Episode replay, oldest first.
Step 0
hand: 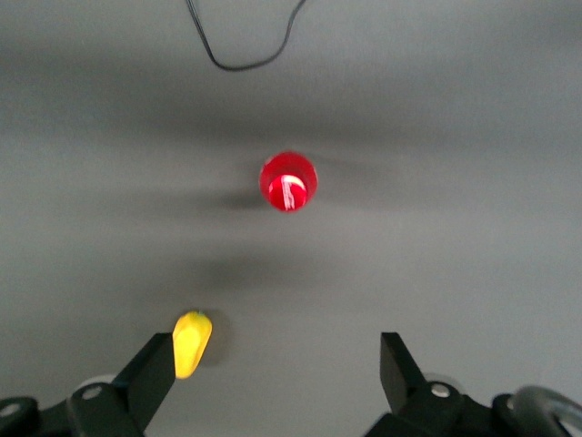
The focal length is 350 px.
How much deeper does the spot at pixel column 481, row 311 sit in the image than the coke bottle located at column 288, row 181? 21.7 centimeters
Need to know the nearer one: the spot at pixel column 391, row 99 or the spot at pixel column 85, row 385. The spot at pixel column 85, row 385
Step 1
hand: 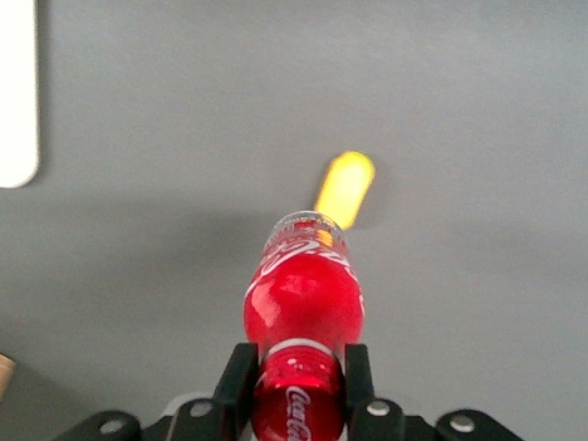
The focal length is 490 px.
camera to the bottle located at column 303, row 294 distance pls 16.9 centimeters
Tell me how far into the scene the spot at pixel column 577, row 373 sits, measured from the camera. 56.5 centimeters
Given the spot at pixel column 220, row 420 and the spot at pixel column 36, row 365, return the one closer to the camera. The spot at pixel column 220, row 420
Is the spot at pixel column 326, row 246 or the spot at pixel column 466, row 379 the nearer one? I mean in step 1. The spot at pixel column 326, row 246
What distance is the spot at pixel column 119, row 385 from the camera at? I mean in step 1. 59.0 centimeters
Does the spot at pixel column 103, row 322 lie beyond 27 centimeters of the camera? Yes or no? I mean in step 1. Yes
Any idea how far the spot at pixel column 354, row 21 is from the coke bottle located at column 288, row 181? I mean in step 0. 24.9 centimeters
